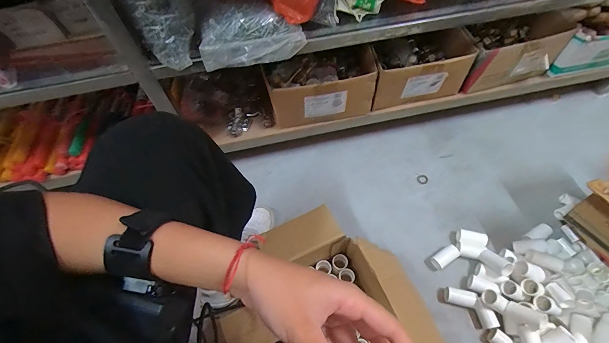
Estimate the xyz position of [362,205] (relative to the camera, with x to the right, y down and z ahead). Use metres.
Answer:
(0.140, 0.083, 0.734)

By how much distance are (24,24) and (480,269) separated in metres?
0.88

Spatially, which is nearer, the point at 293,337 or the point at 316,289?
the point at 293,337

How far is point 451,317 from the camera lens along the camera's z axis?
1.935ft

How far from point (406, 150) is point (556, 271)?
0.38m

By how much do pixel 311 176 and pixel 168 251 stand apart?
21.72 inches

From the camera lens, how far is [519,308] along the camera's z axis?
0.54 m

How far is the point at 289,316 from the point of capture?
0.20 meters

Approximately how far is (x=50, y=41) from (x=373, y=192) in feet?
2.23

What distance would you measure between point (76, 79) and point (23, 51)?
0.11 meters

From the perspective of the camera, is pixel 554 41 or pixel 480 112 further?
pixel 480 112

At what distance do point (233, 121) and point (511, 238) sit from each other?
659mm

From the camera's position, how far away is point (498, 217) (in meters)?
0.68

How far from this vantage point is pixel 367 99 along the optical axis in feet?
2.13

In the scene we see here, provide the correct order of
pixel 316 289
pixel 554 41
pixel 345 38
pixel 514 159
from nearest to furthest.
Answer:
pixel 316 289
pixel 345 38
pixel 554 41
pixel 514 159

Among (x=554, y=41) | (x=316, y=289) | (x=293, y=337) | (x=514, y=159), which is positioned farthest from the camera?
(x=514, y=159)

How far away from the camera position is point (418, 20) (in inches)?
20.93

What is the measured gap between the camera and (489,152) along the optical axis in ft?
2.55

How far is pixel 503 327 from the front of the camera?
56.8cm

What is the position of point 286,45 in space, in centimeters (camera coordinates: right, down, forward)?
(-2.9, -20.5, 49.7)

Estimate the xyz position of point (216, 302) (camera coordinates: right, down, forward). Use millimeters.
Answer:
(-152, 226, 529)

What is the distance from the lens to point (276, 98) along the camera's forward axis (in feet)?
2.00

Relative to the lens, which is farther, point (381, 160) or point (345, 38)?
point (381, 160)
